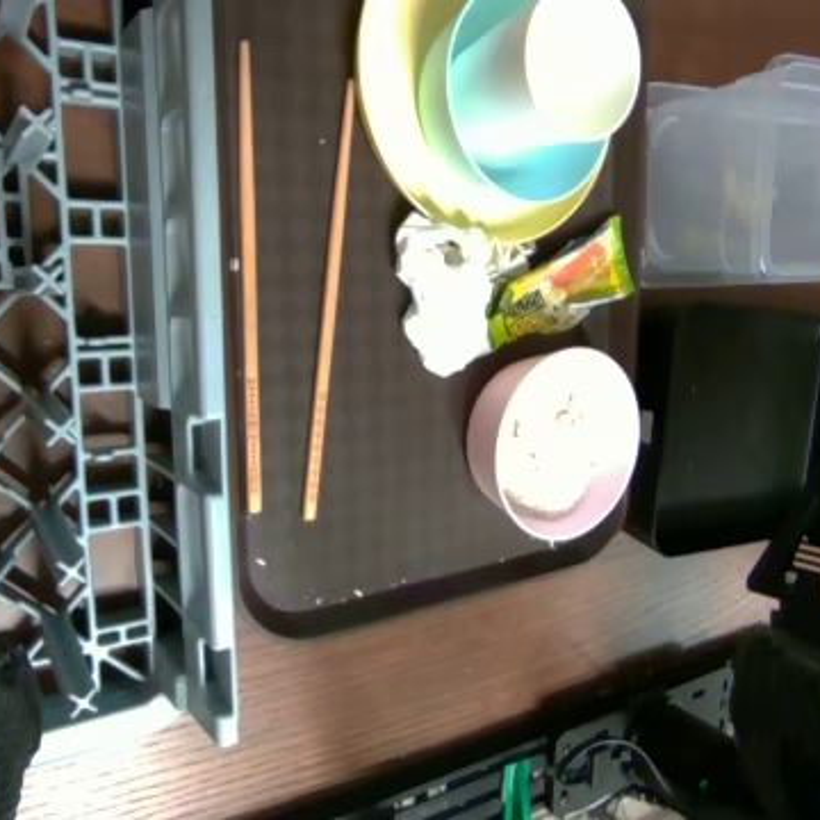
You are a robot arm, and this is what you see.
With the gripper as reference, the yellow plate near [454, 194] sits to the right.
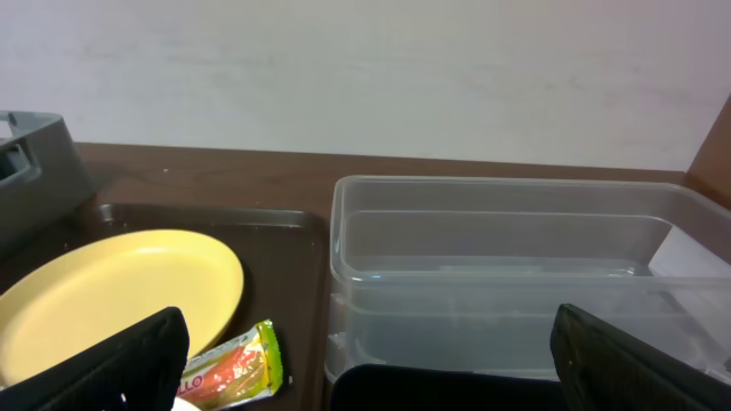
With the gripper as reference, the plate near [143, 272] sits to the left.
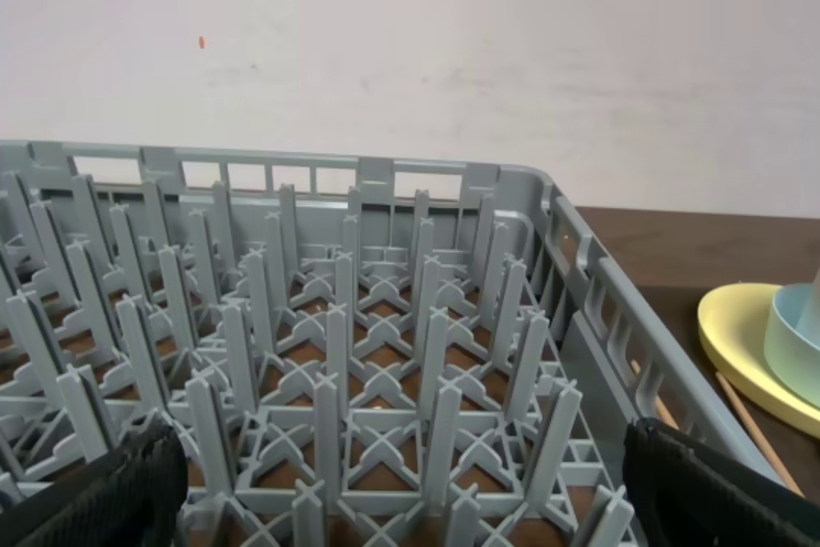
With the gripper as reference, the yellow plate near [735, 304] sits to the right.
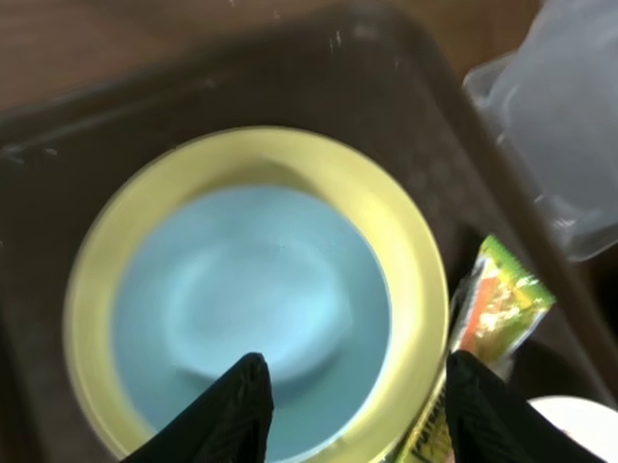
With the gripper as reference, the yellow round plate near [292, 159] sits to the left.
